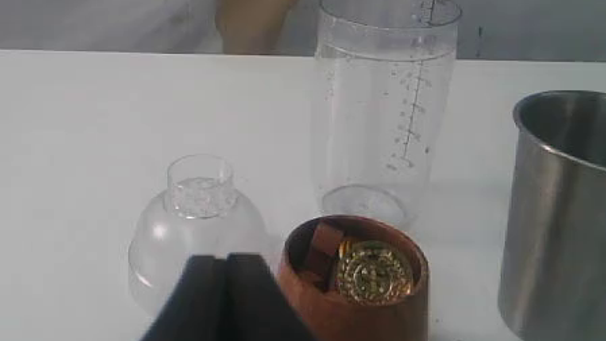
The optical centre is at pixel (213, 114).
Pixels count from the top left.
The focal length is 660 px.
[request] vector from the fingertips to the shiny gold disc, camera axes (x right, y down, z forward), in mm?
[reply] (71, 40, 185)
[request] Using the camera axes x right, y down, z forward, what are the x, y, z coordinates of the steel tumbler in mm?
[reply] (179, 77, 335)
